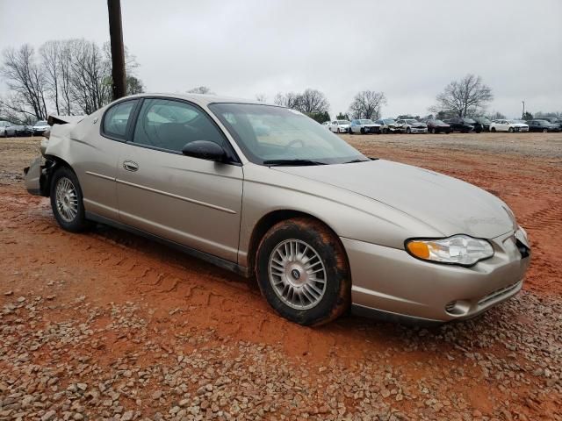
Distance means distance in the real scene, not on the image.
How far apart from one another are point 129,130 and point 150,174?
66cm

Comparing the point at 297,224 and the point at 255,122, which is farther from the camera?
the point at 255,122

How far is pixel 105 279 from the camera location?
11.8 feet

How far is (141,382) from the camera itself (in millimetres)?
2350

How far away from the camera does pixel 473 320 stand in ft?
10.5

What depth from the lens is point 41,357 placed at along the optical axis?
2.52m

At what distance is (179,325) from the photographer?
2.93m

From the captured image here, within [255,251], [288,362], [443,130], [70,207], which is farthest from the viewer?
[443,130]

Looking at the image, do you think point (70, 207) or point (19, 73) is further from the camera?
point (19, 73)

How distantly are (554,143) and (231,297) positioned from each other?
24501 mm

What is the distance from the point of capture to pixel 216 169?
328 centimetres

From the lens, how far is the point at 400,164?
155 inches

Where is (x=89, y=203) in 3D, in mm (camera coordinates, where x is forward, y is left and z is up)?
(4398, 1952, 76)

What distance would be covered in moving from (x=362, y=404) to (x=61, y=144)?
13.5ft

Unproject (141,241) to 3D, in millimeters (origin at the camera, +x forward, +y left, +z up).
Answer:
(4617, 1486, -333)

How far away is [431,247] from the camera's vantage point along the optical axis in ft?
8.13

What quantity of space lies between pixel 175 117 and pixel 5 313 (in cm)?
199

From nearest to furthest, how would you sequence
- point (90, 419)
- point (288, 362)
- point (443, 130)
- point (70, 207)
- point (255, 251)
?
point (90, 419)
point (288, 362)
point (255, 251)
point (70, 207)
point (443, 130)

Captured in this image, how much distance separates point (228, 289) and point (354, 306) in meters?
1.21

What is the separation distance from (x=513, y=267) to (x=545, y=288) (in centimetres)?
148

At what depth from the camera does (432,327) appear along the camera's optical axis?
257 centimetres

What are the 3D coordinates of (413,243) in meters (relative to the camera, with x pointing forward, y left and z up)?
(2.50, -0.76, -0.19)

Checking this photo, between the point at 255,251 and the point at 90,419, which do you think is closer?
the point at 90,419
